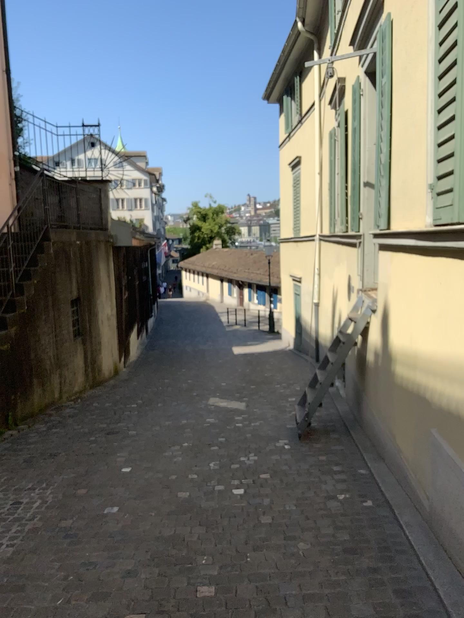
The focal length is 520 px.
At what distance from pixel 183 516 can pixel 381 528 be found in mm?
1272

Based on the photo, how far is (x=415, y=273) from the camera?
3.28m

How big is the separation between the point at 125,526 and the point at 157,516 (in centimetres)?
22

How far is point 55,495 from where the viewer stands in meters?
3.98

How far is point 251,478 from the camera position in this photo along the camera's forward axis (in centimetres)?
415

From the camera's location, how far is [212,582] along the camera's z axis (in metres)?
2.65

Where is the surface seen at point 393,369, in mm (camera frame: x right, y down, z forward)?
(1213, 469, 3920)

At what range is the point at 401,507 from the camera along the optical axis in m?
3.34

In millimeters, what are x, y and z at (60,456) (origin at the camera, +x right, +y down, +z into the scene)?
(-1657, 1433, 4996)

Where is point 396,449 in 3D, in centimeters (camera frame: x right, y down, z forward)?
(119, 103, 378)

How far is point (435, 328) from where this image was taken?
2877 mm

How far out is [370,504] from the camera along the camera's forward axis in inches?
138

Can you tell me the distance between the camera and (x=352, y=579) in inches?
102

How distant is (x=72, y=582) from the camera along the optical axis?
108 inches

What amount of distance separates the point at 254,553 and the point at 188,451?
6.88 ft
